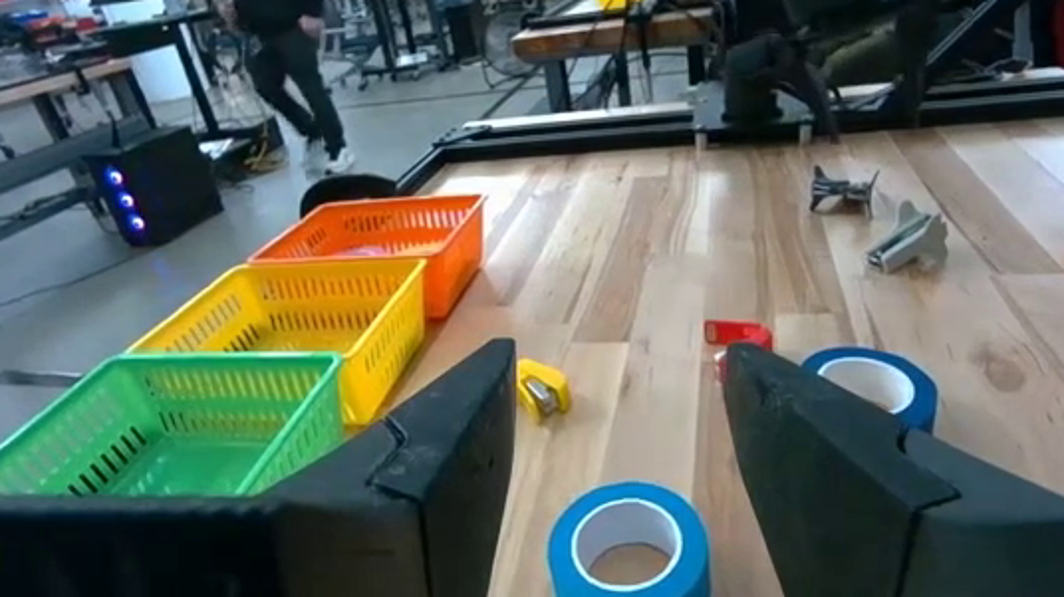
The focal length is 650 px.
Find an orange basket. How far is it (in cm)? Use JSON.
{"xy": [407, 227], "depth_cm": 54.0}
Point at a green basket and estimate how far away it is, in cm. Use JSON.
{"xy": [199, 423], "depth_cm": 36.7}
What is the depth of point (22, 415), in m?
2.000
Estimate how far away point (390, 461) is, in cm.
6.5
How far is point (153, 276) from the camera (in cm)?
286.5
